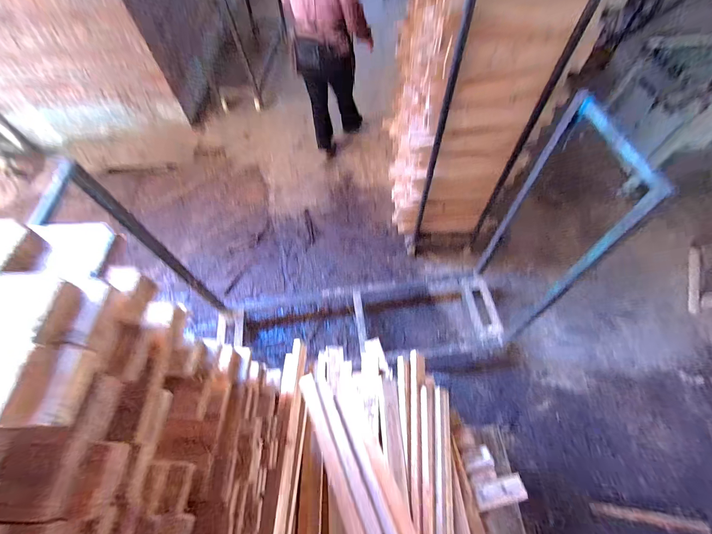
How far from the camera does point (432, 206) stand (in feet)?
5.814

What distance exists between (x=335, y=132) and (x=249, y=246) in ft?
4.046

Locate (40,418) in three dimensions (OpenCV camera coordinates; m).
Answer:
(-0.208, 0.100, 0.205)

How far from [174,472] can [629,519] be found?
6.623 ft

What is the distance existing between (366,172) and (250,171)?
97.0 cm

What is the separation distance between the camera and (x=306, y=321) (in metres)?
1.953

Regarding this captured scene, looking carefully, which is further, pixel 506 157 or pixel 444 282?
pixel 444 282

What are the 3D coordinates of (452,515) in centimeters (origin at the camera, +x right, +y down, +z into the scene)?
(24.2, 62.5, 78.0)

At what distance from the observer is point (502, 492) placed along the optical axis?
0.864 m

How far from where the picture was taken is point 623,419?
1.616 metres

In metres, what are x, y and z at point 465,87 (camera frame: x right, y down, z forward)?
(0.432, -0.707, 1.219)

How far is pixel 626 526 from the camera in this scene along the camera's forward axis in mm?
1405

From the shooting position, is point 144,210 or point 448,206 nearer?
point 448,206

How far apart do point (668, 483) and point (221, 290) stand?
102.12 inches

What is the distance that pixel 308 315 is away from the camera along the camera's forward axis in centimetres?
196.2

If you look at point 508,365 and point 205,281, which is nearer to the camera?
point 508,365

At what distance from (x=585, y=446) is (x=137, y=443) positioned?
6.569 ft

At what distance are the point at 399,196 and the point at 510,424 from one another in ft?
4.504

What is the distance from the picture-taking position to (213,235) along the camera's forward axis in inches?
90.58

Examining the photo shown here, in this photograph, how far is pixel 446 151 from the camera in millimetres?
1483

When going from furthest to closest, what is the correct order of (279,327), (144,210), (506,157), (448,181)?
(144,210)
(279,327)
(448,181)
(506,157)

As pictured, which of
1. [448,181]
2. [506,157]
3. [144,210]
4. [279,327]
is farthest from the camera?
[144,210]

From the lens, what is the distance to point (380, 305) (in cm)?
195.9
